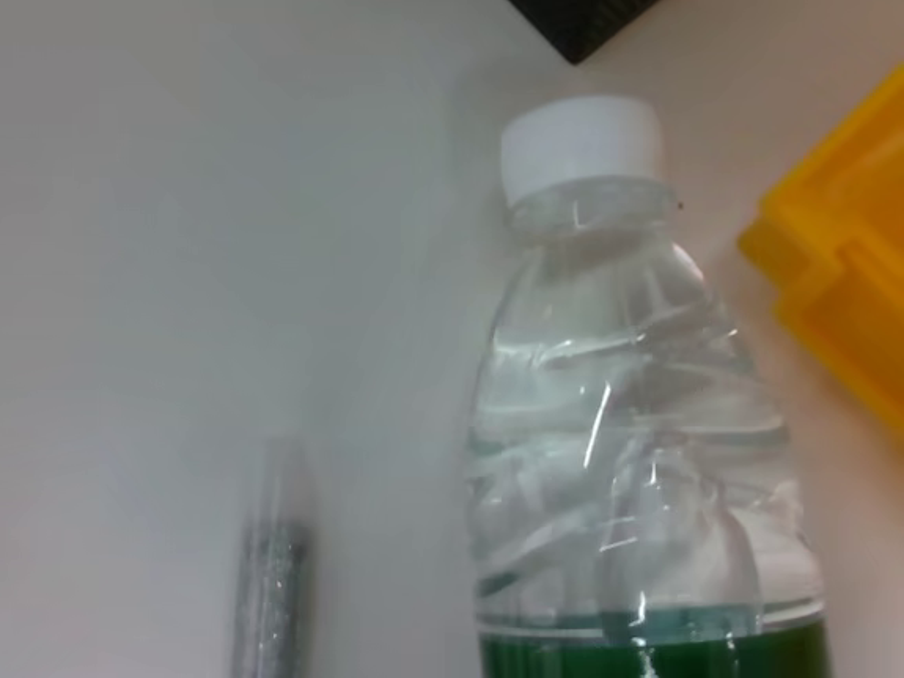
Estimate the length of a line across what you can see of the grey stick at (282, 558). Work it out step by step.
Actual size ≈ 1.6 cm
Edges: (240, 556), (315, 561)
Size in pixels = √((315 - 240)² + (561 - 556)²) = 75 px
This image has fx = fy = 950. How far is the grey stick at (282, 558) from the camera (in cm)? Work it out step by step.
Depth = focal length × actual size / size in pixels = 950 × 1.6 / 75 = 20.3 cm
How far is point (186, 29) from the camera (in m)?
0.23
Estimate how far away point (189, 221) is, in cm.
21.6
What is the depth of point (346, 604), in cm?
19.7
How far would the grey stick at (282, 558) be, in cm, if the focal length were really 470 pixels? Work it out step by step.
Depth = focal length × actual size / size in pixels = 470 × 1.6 / 75 = 10.0 cm
